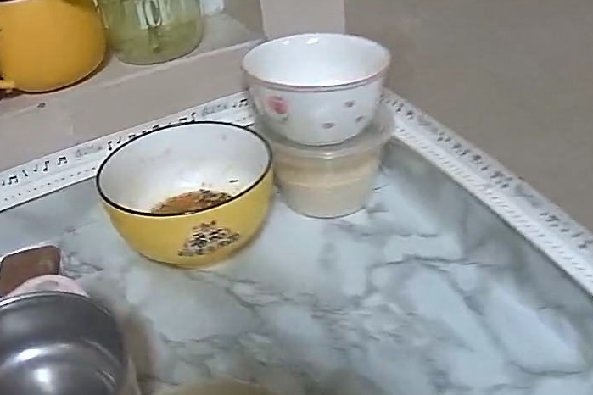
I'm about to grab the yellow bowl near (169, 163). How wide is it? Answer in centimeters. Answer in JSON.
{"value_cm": 12.8}
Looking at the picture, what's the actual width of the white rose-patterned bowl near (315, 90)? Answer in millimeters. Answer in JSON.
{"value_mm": 96}
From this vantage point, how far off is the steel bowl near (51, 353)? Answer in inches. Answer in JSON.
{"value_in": 14.9}
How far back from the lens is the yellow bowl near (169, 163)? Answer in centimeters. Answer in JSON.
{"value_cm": 51.7}
